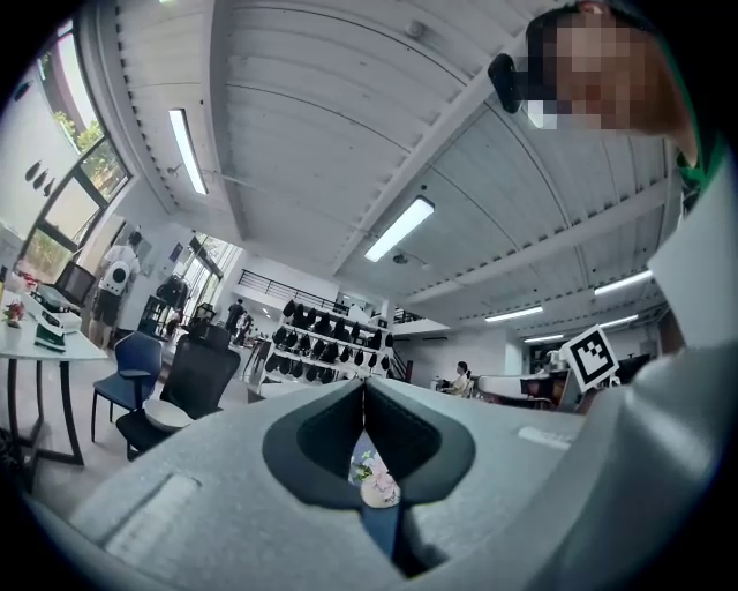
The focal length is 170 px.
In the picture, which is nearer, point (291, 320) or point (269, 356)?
point (269, 356)

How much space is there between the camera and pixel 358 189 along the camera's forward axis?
181.6 centimetres

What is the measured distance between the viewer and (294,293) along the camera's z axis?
663.0 centimetres

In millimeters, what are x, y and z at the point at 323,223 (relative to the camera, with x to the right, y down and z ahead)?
(-635, -1041, 2450)

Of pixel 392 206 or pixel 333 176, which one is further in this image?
pixel 392 206

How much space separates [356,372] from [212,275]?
6.592 metres

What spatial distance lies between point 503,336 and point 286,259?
630.9 centimetres

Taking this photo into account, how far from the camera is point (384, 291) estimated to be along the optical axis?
409.8 cm

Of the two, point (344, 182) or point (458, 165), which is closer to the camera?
point (458, 165)

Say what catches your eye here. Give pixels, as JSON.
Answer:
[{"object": "flowers", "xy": [375, 479]}]

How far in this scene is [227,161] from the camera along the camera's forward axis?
1.473m

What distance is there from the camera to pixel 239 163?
1.569 m

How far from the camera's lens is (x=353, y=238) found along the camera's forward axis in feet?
7.894

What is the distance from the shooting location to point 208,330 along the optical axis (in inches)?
41.16

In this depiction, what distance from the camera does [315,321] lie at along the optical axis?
2873 mm

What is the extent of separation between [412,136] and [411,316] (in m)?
5.636

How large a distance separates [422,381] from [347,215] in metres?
6.382

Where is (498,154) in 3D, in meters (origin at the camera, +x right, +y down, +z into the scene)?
(1.172, -1.233, 1.069)
